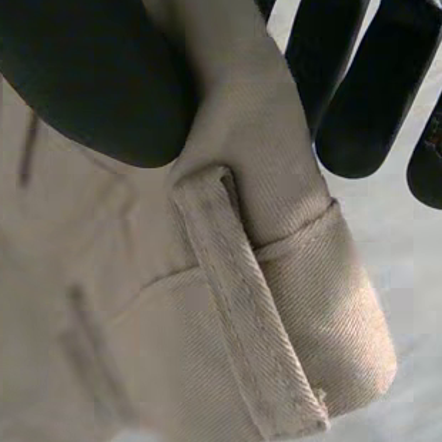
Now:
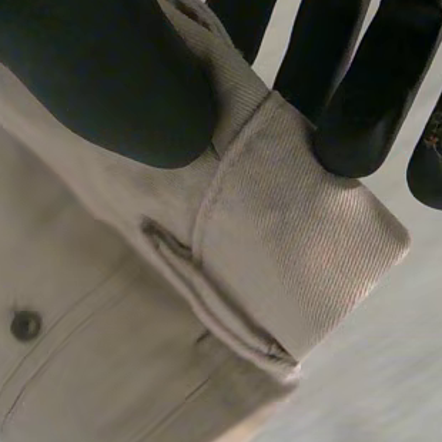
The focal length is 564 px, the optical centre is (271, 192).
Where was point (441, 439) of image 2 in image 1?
out of view
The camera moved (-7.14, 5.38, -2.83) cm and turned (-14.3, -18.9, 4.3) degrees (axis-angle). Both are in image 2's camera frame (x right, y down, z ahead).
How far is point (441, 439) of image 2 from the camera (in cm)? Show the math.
Match in image 1: out of view, so can't triangulate
Depth by eye ≈ 53.8 cm
